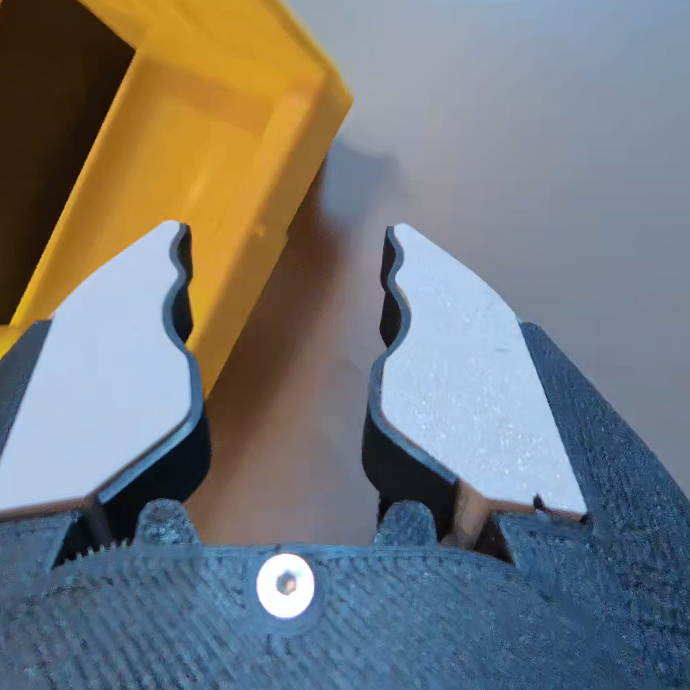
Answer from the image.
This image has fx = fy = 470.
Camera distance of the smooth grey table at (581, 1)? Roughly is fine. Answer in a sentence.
That's 17 cm.
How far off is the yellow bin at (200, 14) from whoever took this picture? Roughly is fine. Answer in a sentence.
It's about 14 cm away.
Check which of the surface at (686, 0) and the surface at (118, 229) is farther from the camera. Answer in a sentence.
The surface at (118, 229), it's more distant.
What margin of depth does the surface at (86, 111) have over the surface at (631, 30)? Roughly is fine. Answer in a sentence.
The surface at (86, 111) sits 6 cm further back.
